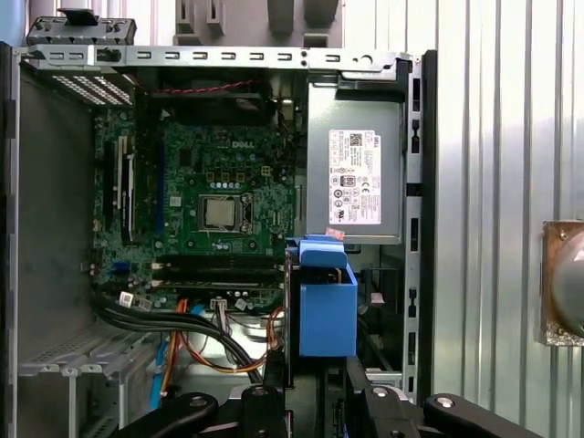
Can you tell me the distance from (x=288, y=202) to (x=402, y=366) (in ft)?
0.734

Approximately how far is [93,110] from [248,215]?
0.226m

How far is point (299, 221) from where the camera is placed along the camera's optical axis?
44.2 centimetres

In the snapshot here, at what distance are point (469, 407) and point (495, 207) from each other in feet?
1.374

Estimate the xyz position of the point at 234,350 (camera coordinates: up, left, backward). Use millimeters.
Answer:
(-131, 60, -370)

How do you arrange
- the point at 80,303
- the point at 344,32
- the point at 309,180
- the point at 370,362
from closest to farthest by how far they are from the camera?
the point at 309,180
the point at 370,362
the point at 80,303
the point at 344,32

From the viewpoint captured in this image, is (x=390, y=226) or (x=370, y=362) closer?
(x=390, y=226)

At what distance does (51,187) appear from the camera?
14.16 inches

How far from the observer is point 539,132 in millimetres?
456

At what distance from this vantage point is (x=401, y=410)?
0.321 feet

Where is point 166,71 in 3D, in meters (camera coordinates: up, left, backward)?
(0.121, 0.101, -0.287)

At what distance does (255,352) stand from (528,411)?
1.187 feet

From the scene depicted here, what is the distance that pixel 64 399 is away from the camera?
1.268 feet

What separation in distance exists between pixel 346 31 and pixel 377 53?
0.671 ft

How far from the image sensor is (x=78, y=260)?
40.9 cm

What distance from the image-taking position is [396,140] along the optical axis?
11.66 inches

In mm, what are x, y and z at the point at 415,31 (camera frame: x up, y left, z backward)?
(244, -157, -455)

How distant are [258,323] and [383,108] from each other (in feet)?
0.921

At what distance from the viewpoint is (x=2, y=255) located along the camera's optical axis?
0.920 feet

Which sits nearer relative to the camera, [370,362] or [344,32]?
[370,362]

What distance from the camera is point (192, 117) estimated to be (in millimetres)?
352

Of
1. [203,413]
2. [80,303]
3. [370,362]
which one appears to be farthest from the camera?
[80,303]
